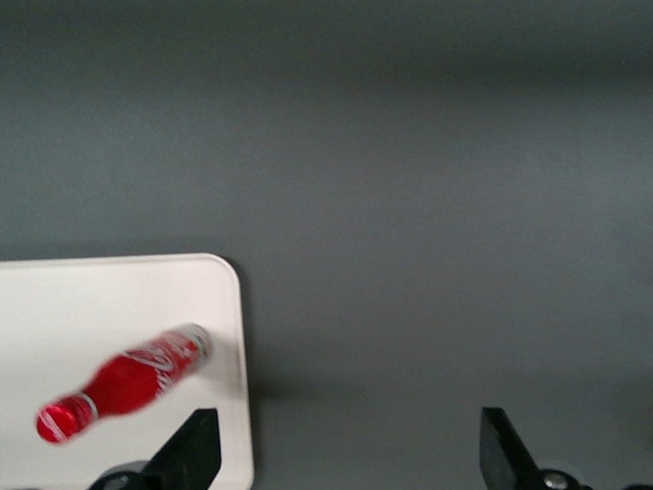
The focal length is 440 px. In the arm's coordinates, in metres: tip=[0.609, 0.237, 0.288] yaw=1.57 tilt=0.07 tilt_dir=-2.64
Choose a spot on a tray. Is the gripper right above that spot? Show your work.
Tray: pixel (116, 299)
Spot straight below the gripper: (376, 296)
Error right in the image ≈ -0.275 m
Error up in the image ≈ 0.000 m
Image right, in the arm's axes = (cos(yaw), sin(yaw)) = (cos(1.57), sin(1.57)) = (0.001, 1.000)
Image up, in the arm's axes = (-sin(yaw), cos(yaw)) = (-1.000, 0.001)
Move = error right × image right + error up × image up = -0.275 × (0.001, 1.000) + 0.000 × (-1.000, 0.001) = (0.000, -0.275) m
New position = tip + move = (0.609, 0.237) + (0.000, -0.275) = (0.609, -0.038) m
Distance to move = √(0.000² + (-0.275)²) = 0.275 m
Lined up (within 0.02 m)? 0.275 ≥ 0.02, so no
